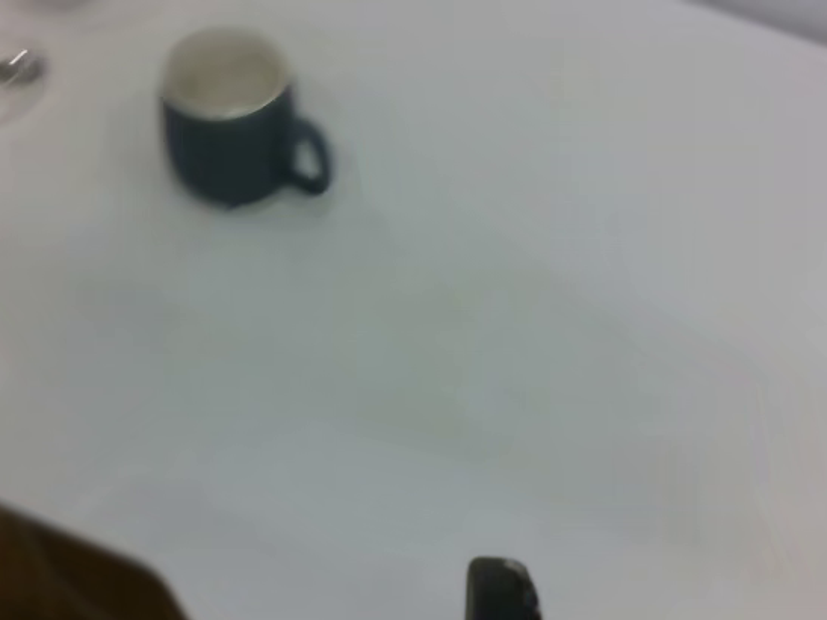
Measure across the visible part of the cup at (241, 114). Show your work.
True span ≈ 8.6 cm
Edge pixels: (164, 125), (294, 107)
Span in pixels = √((294 - 164)² + (125 - 107)²) = 131 px
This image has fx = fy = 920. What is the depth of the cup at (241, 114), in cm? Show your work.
Depth = focal length × true span / span in pixels = 920 × 8.6 / 131 = 60.4 cm
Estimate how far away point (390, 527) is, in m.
0.543
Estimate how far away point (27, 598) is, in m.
1.309
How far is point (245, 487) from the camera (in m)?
0.554
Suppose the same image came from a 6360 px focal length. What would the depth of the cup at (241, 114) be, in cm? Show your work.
Depth = focal length × true span / span in pixels = 6360 × 8.6 / 131 = 417.5 cm
